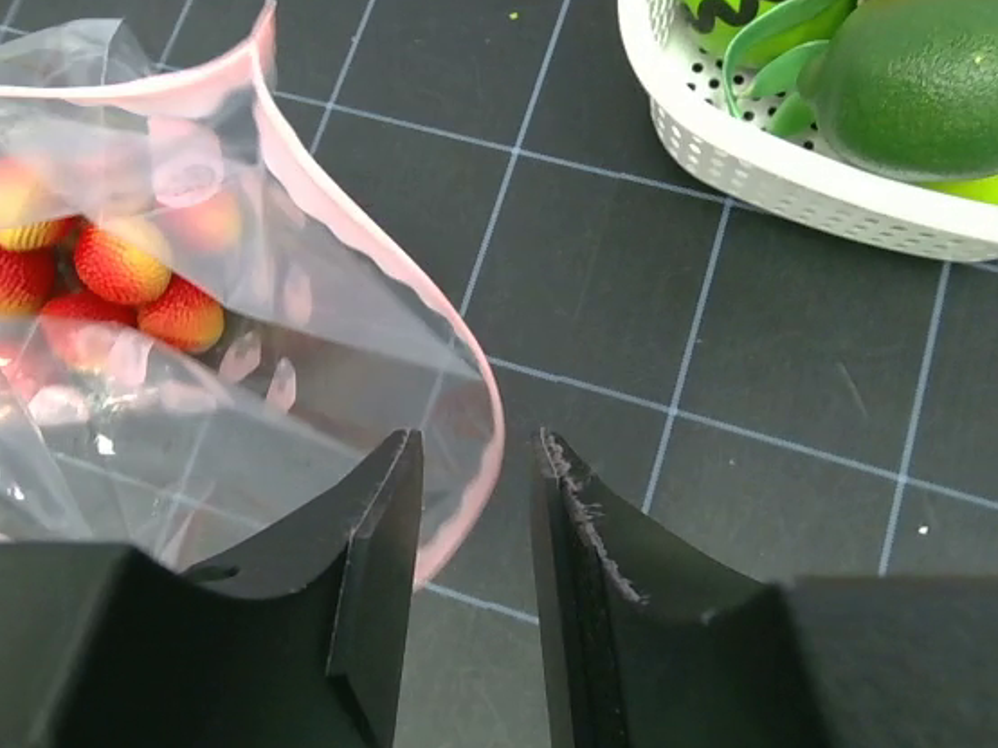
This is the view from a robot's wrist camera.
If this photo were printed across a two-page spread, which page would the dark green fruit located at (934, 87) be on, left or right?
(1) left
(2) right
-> 2
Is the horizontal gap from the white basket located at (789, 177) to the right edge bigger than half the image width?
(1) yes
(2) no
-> 2
